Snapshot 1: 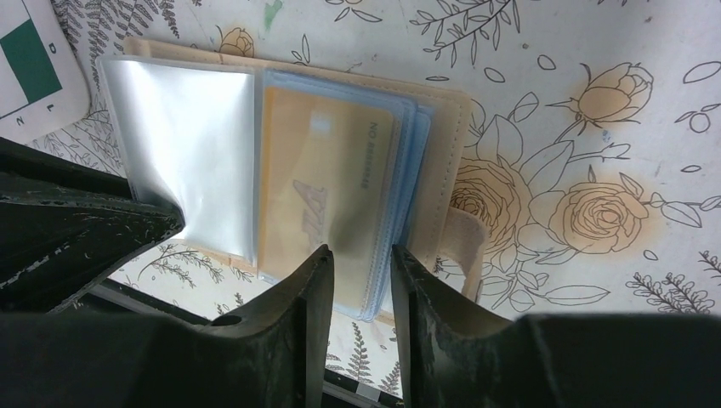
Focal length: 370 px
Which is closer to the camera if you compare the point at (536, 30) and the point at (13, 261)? The point at (536, 30) is the nearer one.
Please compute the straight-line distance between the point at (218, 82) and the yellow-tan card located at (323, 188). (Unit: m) roughly 0.059 metres
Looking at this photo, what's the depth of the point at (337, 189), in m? Looks like 0.145 metres.
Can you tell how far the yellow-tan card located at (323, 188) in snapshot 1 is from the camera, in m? Somewhere near 0.146 metres.
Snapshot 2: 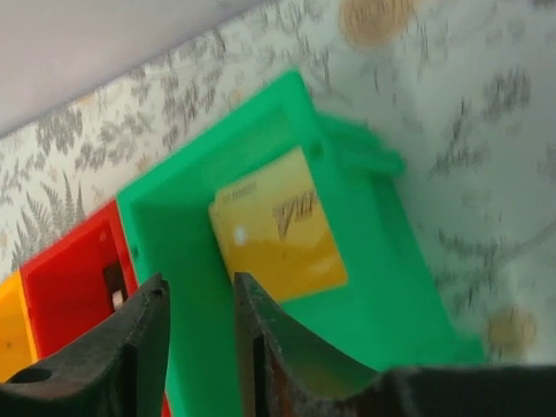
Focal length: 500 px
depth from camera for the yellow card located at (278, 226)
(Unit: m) 0.256 metres, roughly.
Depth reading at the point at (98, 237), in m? It's 0.281 metres away.
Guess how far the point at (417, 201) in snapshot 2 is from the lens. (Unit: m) Approximately 0.245 metres.
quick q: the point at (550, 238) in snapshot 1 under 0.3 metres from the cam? yes
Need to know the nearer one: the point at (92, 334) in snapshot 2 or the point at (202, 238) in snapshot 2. Closer: the point at (92, 334) in snapshot 2
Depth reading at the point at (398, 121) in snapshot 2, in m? Approximately 0.251 metres.
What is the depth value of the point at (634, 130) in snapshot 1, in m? Approximately 0.110 metres.
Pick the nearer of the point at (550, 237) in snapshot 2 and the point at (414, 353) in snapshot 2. The point at (414, 353) in snapshot 2 is closest.
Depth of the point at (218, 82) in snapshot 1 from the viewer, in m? That's 0.146 metres.
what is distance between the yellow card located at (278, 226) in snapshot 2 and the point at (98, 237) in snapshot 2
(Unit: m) Best guess: 0.108 metres.
